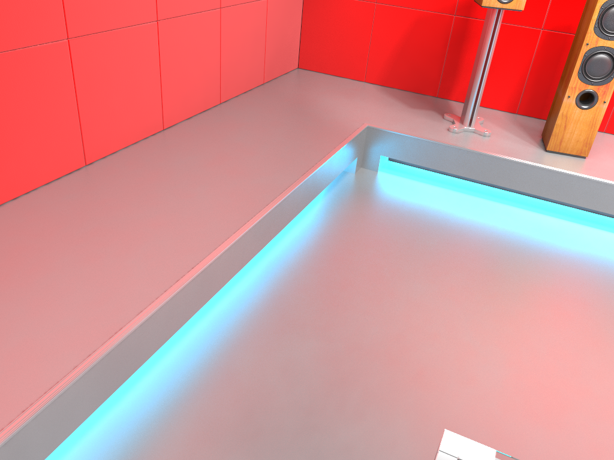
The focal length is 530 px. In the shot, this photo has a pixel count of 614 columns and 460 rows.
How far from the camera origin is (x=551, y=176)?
259cm

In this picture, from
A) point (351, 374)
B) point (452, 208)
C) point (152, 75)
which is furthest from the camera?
point (452, 208)

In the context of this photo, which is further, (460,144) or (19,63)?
(460,144)

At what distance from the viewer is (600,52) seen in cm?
248

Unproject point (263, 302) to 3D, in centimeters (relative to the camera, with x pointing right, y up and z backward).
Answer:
(-16, -26, -192)

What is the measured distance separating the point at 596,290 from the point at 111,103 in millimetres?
2131

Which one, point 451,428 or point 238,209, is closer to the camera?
point 451,428

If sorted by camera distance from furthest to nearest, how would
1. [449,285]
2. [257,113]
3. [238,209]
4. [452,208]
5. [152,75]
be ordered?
[257,113] > [452,208] > [152,75] > [449,285] > [238,209]

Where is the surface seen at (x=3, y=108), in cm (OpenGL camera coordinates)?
(-100, 40, -176)

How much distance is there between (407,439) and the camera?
147cm

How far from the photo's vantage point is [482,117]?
3165 millimetres

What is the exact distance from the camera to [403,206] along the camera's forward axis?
2.65 meters

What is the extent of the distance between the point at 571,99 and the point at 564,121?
11 cm

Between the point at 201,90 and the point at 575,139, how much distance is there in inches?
76.0

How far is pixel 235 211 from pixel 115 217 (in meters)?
0.42

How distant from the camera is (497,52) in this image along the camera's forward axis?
3169mm

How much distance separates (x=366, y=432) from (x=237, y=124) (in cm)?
173

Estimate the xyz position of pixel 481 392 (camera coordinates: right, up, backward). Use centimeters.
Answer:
(54, -50, -165)

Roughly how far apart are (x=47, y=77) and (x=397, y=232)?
5.05 ft

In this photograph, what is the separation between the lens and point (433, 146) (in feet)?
9.09

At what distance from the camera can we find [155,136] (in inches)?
98.1

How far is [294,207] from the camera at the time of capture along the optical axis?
222cm

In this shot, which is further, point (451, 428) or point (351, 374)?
point (351, 374)
